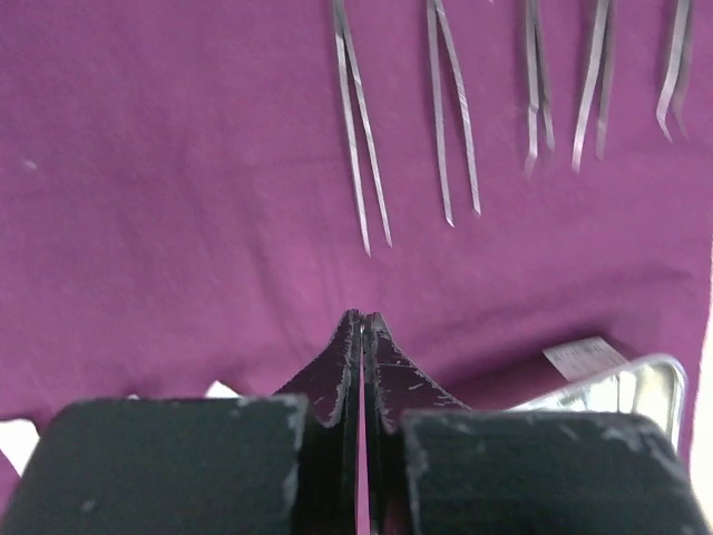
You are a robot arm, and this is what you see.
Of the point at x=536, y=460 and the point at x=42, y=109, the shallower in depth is the point at x=536, y=460.
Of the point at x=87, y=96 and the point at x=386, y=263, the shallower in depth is the point at x=87, y=96.
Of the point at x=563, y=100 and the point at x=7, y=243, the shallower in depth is the point at x=7, y=243.
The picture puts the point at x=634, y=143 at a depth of 24.2 cm.
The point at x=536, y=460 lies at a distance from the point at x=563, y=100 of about 23.4 cm.
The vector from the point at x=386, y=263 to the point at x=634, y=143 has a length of 15.7 cm.
